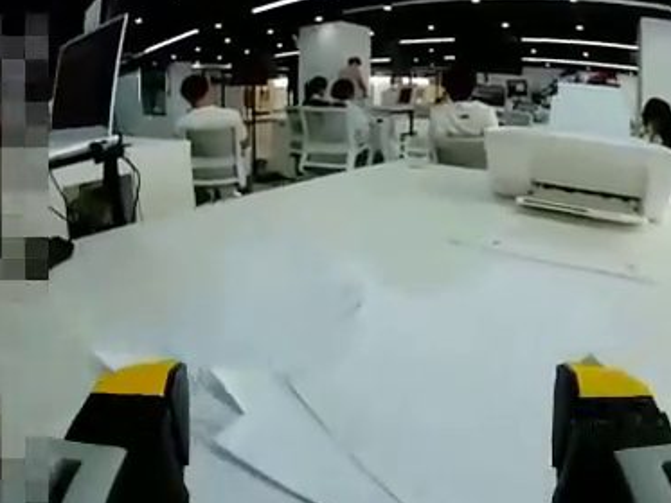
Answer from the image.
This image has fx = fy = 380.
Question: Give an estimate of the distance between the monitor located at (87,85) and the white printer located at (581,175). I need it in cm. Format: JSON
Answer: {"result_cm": 102}

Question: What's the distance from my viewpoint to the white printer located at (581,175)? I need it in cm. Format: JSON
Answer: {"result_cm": 62}

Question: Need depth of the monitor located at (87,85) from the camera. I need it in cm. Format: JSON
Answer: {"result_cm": 60}

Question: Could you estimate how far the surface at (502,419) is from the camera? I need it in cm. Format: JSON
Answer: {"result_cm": 21}

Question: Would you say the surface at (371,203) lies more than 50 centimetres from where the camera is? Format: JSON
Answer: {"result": true}

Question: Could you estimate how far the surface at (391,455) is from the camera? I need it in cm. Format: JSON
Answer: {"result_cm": 19}

